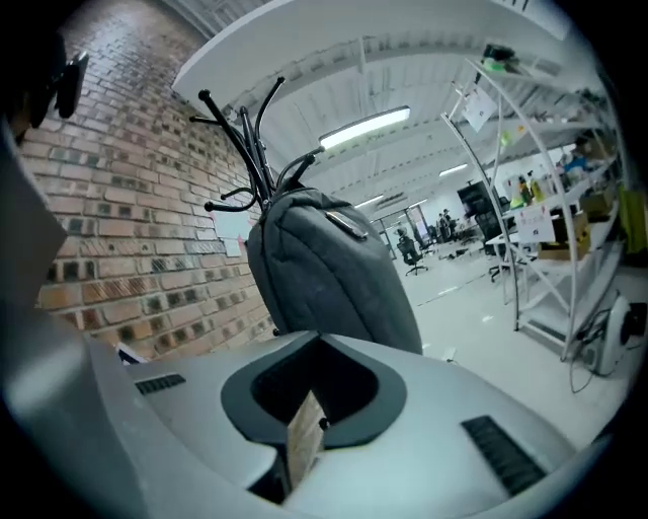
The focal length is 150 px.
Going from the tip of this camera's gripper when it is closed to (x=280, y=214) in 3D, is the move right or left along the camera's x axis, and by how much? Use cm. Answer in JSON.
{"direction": "left", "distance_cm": 4.1}

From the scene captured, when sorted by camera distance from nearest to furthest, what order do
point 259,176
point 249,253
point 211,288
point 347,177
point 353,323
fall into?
point 353,323
point 249,253
point 259,176
point 211,288
point 347,177

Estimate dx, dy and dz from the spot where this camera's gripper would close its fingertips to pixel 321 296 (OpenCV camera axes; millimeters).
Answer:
(6, -13, 45)

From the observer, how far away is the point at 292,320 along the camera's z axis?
0.150m

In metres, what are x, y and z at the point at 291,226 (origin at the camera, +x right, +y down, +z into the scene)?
(-0.034, -0.034, 0.165)

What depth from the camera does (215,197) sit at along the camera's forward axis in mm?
708

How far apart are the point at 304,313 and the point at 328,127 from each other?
2.531m

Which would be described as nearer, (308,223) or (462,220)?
(308,223)

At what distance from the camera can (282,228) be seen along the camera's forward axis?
0.543 feet

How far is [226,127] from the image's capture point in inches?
8.16

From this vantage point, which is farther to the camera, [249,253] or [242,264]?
[242,264]

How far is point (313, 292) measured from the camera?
0.152 m

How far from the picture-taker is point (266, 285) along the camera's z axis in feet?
0.542

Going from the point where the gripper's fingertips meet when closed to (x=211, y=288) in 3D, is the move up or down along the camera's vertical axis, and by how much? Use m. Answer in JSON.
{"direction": "down", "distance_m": 0.076}

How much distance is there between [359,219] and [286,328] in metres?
0.210

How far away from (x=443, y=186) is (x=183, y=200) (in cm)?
660.1

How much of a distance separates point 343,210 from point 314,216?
0.103 meters

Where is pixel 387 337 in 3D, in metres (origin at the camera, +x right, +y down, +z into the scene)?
(0.074, 0.091, 0.154)

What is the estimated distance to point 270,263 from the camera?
16.0 centimetres

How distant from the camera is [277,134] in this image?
1653mm

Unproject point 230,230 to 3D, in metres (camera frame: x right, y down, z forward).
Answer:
(-0.499, -0.144, 0.754)

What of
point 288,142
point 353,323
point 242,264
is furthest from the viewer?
point 288,142

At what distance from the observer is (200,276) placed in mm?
515

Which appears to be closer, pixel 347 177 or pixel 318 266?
pixel 318 266

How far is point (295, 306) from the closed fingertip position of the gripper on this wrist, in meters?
0.048

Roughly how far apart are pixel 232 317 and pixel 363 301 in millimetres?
649

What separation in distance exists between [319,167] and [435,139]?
2.904 m
